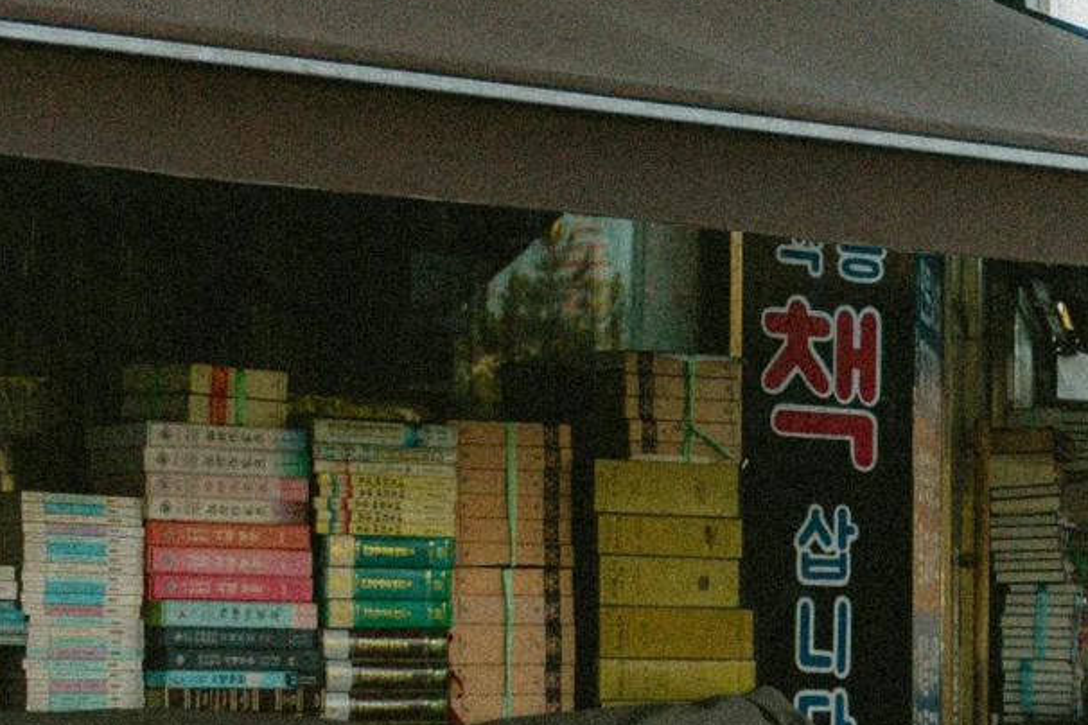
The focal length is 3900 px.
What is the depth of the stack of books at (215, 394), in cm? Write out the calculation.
Edge pixels: (119, 391), (288, 397)
True span ≈ 34.2 cm
Apparent span = sqrt((288 - 119)^2 + (397 - 391)^2) = 169 px
Distance from the camera = focal length * true span / apparent span = 3900 * 34.2 / 169 = 789.2 cm
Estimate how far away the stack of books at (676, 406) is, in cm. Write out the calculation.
Edge pixels: (620, 406), (743, 406)
True span ≈ 27.7 cm
Apparent span = 743 - 620 = 123 px
Distance from the camera = focal length * true span / apparent span = 3900 * 27.7 / 123 = 878.3 cm
